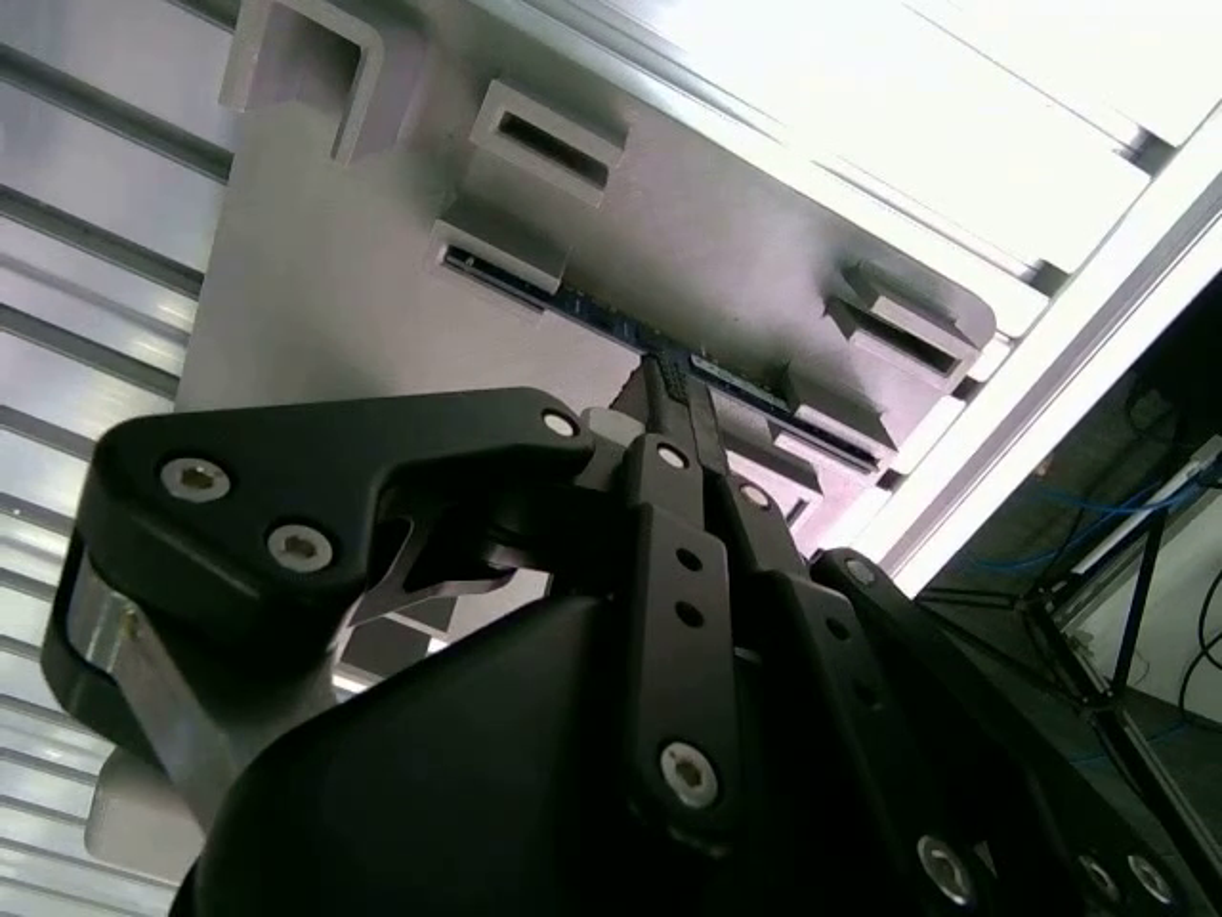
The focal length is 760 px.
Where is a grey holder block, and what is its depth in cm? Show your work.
Pixel: (516, 128)
Endpoints: (479, 110), (609, 174)
Size in pixels = √((609 − 479)² + (174 − 110)²) = 145 px
Actual size ≈ 3.6 cm
Distance from the camera = focal length × actual size / size in pixels = 760 × 3.6 / 145 = 18.9 cm
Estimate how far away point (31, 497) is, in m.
0.278
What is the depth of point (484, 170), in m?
0.206
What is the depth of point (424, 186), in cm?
20.9
